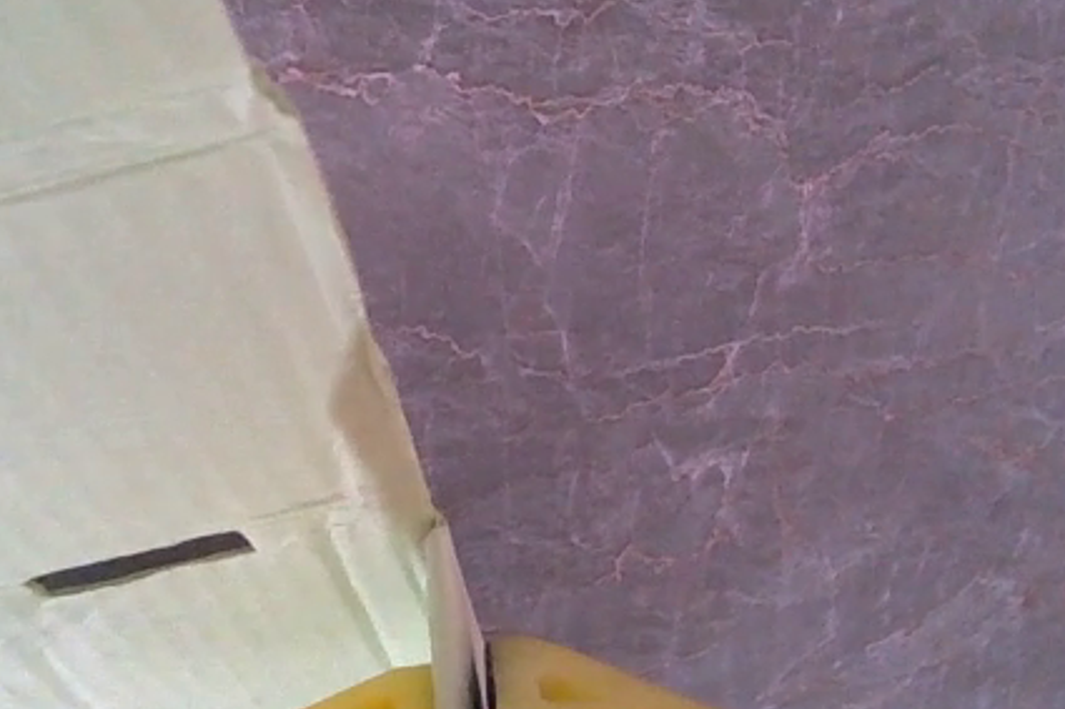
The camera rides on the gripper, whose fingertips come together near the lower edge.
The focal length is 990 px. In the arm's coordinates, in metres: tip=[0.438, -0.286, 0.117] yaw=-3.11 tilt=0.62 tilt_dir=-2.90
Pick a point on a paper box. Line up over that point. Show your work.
Paper box: at (16, 314)
Spot straight below the gripper: (212, 441)
Gap right in the picture ≈ -0.024 m
Gap up in the picture ≈ 0.025 m
Picture right, in the arm's axes = (cos(yaw), sin(yaw)) = (cos(-3.11), sin(-3.11)) = (-1.000, -0.032)
Picture up, in the arm's axes = (-sin(yaw), cos(yaw)) = (0.032, -1.000)
Move = gap right × picture right + gap up × picture up = -0.024 × (-1.000, -0.032) + 0.025 × (0.032, -1.000) = (0.025, -0.024) m
Target = tip + move = (0.438, -0.286) + (0.025, -0.024) = (0.463, -0.310) m
Distance to move = √(0.025² + (-0.024)²) = 0.035 m
Lined up to begin with (within 0.02 m)? 0.035 ≥ 0.02, so no
